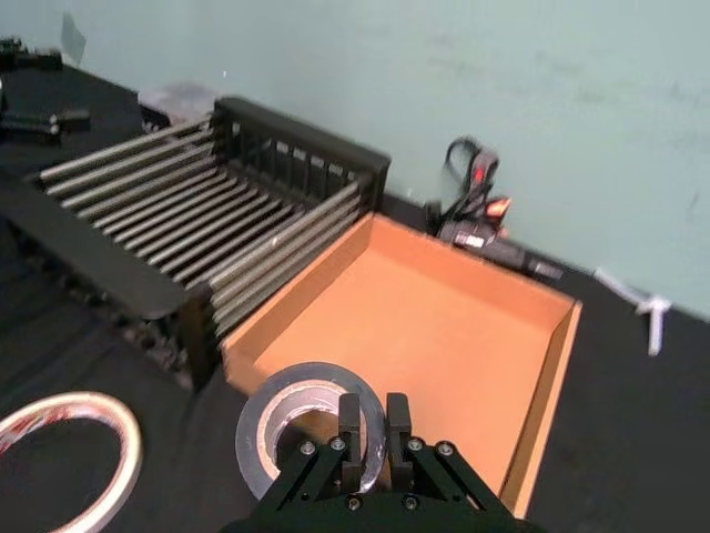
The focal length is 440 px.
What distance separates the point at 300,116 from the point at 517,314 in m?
0.358

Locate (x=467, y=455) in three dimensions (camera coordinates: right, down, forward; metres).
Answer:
(0.073, 0.121, 0.287)

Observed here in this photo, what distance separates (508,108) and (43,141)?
39.9 centimetres

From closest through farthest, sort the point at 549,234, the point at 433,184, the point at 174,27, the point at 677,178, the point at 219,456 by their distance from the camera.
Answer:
the point at 219,456 < the point at 677,178 < the point at 549,234 < the point at 433,184 < the point at 174,27

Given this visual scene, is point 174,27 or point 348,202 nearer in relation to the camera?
point 348,202

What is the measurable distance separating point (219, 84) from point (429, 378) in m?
0.498

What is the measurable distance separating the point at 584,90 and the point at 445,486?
36.1 centimetres

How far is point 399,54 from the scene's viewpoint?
1.448 feet

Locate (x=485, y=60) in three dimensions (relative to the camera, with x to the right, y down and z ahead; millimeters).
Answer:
(117, -196, 400)

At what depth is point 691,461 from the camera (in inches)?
11.91

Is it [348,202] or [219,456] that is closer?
[219,456]

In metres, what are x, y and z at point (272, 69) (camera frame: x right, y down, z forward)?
(-0.106, -0.252, 0.538)

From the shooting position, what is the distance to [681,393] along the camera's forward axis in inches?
13.63

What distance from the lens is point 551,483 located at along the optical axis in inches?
11.01

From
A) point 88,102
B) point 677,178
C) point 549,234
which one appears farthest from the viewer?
point 88,102

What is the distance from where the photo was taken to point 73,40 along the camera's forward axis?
727 mm

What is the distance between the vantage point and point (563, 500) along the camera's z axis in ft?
0.894

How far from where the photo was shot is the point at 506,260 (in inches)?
16.81

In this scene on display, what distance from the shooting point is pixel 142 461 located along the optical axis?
26.2 centimetres

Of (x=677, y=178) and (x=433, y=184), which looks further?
(x=433, y=184)

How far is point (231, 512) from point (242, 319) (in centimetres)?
12.6

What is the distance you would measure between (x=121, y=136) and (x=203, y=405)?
1.448 feet

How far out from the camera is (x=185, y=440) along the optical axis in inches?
10.81
